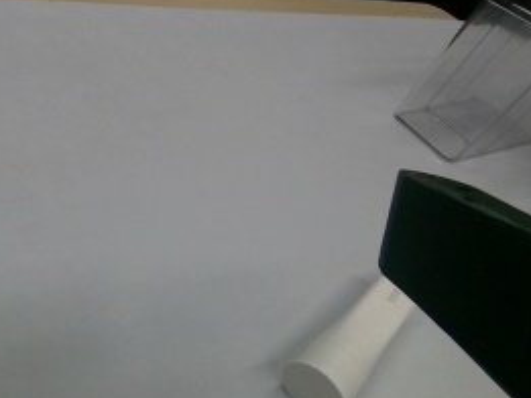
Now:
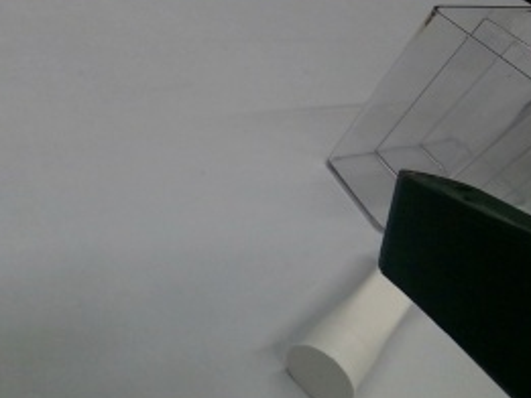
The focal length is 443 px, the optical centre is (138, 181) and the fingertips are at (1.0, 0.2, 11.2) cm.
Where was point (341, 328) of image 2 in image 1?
[334, 346]
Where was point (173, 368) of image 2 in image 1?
[172, 383]
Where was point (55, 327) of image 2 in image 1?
[58, 341]
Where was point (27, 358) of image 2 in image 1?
[30, 371]
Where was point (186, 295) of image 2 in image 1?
[185, 312]
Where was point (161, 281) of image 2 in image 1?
[161, 298]
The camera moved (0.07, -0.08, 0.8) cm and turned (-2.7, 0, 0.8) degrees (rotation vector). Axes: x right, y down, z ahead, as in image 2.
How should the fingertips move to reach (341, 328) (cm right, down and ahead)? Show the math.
Match in image 1: (334, 346)
Lens distortion: small
Corrected for the turn = (334, 346) rotated by (2.7, 0, -0.8) degrees = (333, 320)
Shift in x = 333 - 341 = -8 px, too small to triangulate
Depth by eye ≈ 17.2 cm
Right of the camera = (x - centre x) * depth / focal length = (341 - 138) * 17.2 / 443 = 7.9 cm
Down from the camera = (y - centre y) * depth / focal length = (328 - 181) * 17.2 / 443 = 5.7 cm
Offset = (right, down, depth) - fingertips = (7.9, 5.7, 17.2) - (1.0, 0.2, 11.2) = (6.9, 5.5, 6.0) cm
Between the fingers? no
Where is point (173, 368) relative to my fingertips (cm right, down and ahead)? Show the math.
Match in image 1: (172, 383)
Lens distortion: small
Corrected for the turn = (172, 383) rotated by (2.7, 0, -0.8) degrees = (174, 358)
Shift in y = 358 - 368 = -10 px
Pixels from centre = 358 - 181 = 177 px
Depth = (focal length * move down - pixels from centre * move ahead) / shift = (443 * (-0.08) - 177 * 0.8) / (-10) = (-35.44 - 141.6) / (-10) = -177.04 / (-10) = 17.7 cm
Right of the camera = (x - centre x) * depth / focal length = (173 - 138) * 17.7 / 443 = 1.4 cm
Down from the camera = (y - centre y) * depth / focal length = (368 - 181) * 17.7 / 443 = 7.5 cm
Offset = (right, down, depth) - fingertips = (1.4, 7.5, 17.7) - (1.0, 0.2, 11.2) = (0.4, 7.3, 6.5) cm
Between the fingers? no
